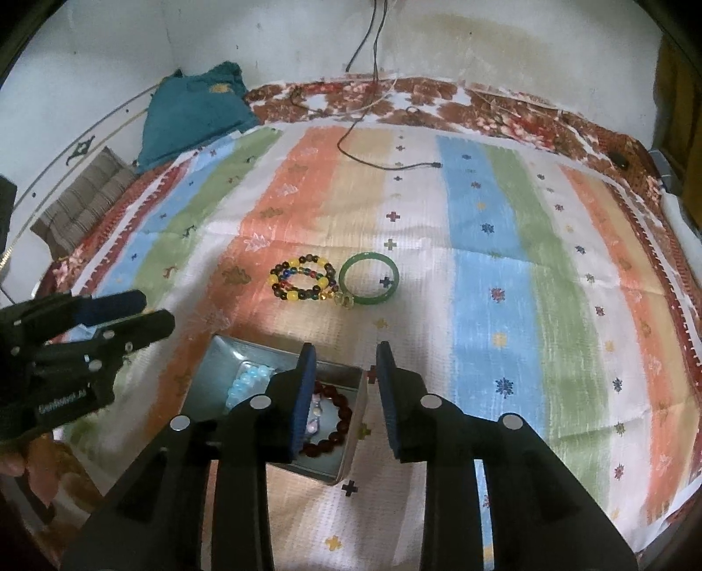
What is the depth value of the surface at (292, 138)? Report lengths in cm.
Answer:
Looks like 56.6 cm.
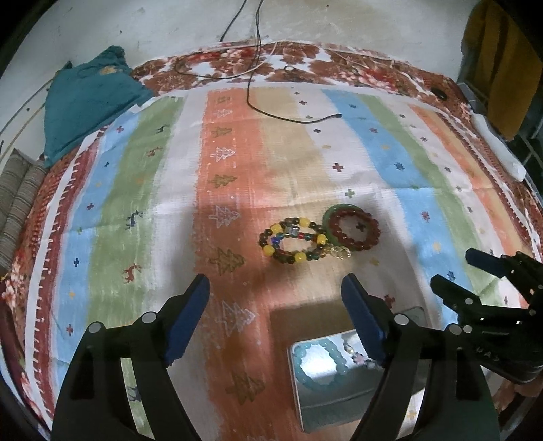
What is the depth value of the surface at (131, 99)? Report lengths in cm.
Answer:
Looks like 43.3 cm.
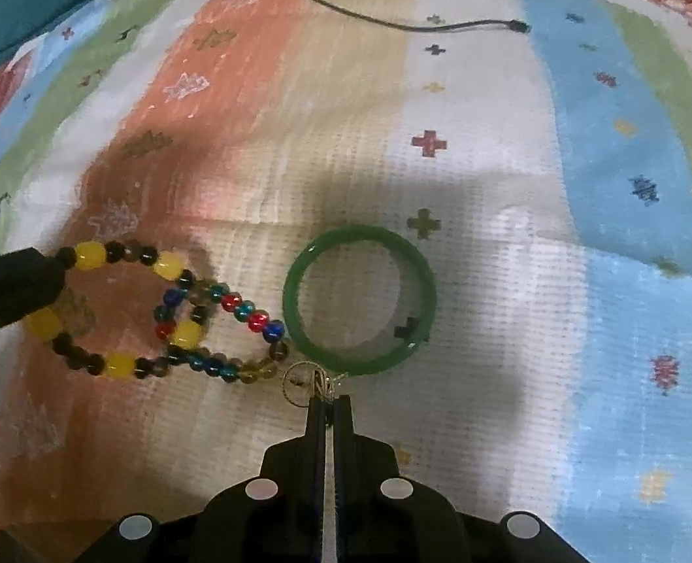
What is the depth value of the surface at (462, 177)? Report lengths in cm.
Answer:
Looks like 21.1 cm.
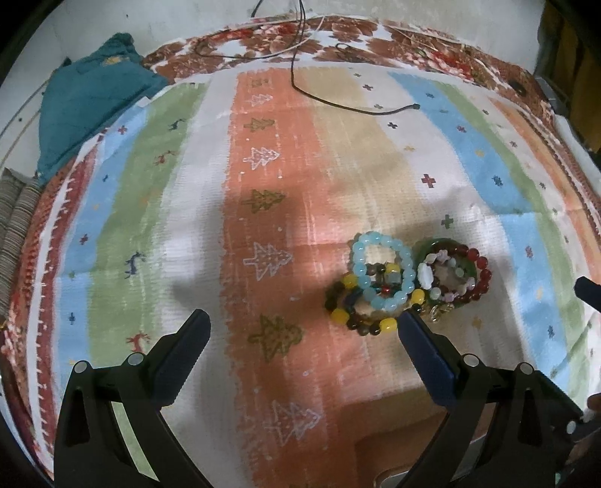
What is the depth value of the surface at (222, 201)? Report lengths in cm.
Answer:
Looks like 22.5 cm.
